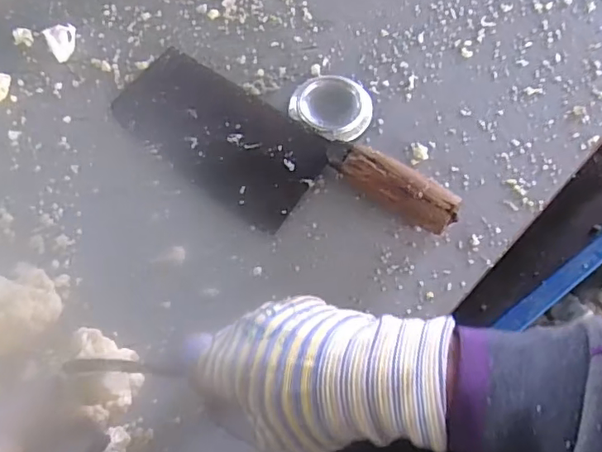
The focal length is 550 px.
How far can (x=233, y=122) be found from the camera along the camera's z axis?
41.4 cm

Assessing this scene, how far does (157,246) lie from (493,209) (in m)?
0.240

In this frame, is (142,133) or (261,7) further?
(261,7)

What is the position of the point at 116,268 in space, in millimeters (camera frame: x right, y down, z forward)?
(-129, 30, 375)

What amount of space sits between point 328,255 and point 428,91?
0.535 feet

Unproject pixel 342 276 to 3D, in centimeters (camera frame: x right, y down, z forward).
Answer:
(2.8, 3.5, 37.6)

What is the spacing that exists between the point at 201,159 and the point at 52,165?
0.114 m

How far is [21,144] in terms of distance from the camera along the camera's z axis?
410 millimetres

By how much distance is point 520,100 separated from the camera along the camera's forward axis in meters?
0.439

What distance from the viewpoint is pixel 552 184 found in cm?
40.6

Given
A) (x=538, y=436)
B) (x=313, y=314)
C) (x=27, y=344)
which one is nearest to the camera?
(x=538, y=436)

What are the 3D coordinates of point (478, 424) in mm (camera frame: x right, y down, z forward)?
(73, 82, 232)

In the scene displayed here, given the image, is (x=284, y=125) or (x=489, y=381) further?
(x=284, y=125)

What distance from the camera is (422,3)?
483mm

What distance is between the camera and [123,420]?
1.080ft

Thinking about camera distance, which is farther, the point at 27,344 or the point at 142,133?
the point at 142,133

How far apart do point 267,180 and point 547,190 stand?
202 mm

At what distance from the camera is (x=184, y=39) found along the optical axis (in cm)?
46.1

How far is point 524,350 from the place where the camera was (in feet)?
0.799

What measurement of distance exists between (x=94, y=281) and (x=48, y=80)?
0.182m

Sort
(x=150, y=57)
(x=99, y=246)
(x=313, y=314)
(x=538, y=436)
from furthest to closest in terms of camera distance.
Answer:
(x=150, y=57)
(x=99, y=246)
(x=313, y=314)
(x=538, y=436)

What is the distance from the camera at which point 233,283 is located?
0.369 metres

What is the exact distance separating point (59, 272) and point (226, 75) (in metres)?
0.203
